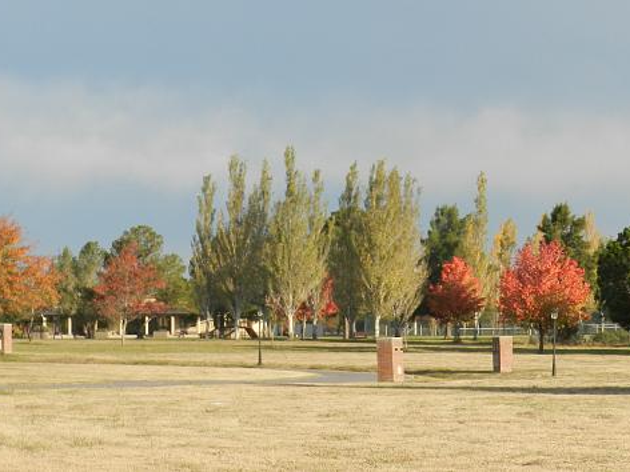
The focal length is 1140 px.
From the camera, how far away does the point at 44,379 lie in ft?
124

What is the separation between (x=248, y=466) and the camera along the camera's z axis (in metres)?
15.2

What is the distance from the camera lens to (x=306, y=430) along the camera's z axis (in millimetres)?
20003

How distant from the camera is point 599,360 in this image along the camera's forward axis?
5609cm

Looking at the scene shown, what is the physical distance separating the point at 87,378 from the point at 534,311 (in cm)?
3657

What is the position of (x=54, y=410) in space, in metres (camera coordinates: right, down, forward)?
(-5.50, 3.67, 24.02)

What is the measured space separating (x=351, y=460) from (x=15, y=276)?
62.8 m

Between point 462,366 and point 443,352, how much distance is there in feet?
59.6

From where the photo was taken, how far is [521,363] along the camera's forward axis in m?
52.3

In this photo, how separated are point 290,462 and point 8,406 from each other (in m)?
11.4

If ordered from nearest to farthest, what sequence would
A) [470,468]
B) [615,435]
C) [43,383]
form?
[470,468], [615,435], [43,383]

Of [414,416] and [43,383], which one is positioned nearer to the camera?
[414,416]

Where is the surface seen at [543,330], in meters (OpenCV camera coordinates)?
(14.22, 5.85, 70.46)

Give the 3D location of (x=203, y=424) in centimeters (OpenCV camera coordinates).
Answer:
(-205, 347, 2090)

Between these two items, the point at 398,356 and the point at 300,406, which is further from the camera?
the point at 398,356

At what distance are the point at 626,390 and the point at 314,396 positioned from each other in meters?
9.20

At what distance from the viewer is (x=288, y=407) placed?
25243 millimetres

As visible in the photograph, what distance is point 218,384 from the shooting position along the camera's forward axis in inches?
1366

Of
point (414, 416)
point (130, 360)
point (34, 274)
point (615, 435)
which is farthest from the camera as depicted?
point (34, 274)

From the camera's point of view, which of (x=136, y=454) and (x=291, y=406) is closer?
(x=136, y=454)

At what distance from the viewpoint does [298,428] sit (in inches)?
797

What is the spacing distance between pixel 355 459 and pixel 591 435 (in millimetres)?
4985

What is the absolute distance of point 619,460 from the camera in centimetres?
1552
